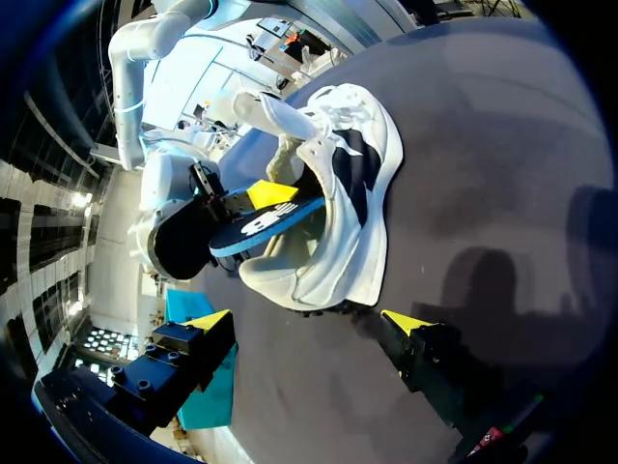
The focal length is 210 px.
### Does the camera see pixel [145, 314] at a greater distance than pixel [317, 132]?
yes

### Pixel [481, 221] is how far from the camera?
about 0.124 m

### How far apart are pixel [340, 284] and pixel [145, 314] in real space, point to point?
about 7.801 m

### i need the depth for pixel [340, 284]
about 0.162 m

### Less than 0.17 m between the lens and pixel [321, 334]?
no

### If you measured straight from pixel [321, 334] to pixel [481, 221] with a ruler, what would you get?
about 0.211 m

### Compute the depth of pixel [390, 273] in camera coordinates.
about 0.183 m

